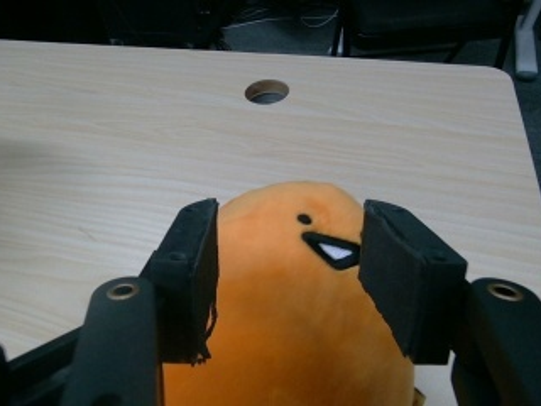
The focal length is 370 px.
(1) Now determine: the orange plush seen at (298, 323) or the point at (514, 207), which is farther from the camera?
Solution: point at (514, 207)
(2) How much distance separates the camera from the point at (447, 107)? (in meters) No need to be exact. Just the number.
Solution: 0.37
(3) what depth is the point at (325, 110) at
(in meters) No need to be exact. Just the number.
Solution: 0.38
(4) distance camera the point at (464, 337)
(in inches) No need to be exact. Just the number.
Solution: 3
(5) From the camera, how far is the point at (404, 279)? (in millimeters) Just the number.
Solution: 77
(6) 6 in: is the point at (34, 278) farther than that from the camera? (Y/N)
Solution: Y.
